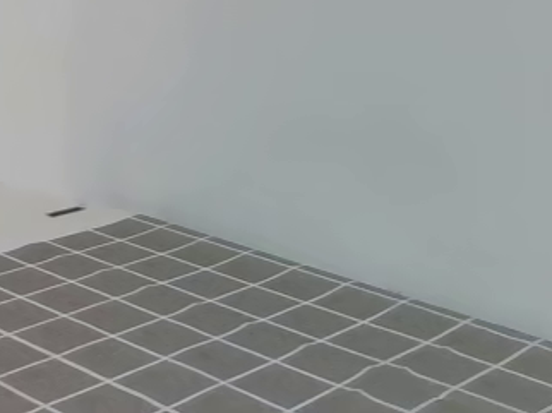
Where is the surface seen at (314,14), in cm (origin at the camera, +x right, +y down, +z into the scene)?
(2.5, -12.2, 67.9)

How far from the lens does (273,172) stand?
0.74m

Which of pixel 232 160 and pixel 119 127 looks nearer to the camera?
pixel 232 160

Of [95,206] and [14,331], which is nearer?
[14,331]

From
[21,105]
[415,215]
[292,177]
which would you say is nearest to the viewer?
[415,215]

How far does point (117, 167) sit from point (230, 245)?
0.487 feet

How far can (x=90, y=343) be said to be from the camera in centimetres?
59.2

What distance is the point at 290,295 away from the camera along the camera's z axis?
0.67 metres

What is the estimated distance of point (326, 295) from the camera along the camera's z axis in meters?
0.67

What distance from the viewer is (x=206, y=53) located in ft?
2.49

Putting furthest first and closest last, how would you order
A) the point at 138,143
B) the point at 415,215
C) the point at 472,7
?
the point at 138,143
the point at 415,215
the point at 472,7

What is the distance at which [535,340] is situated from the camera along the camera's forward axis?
1.950 feet

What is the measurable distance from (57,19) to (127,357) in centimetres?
39.9

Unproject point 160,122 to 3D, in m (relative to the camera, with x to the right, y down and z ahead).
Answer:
(-0.089, -0.064, 0.813)

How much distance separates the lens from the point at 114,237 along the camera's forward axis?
31.13 inches

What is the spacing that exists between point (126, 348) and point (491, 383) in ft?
0.67

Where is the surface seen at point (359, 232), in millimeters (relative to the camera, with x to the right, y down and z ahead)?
(55, 17, 690)

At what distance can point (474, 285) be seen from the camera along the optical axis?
0.63m

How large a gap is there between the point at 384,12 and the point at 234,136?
16.5 cm

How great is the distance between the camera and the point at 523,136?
0.59 meters

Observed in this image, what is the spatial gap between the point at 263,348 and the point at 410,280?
0.13m

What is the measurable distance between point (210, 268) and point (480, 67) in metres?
0.23

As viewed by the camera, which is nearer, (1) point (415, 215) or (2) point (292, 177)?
(1) point (415, 215)
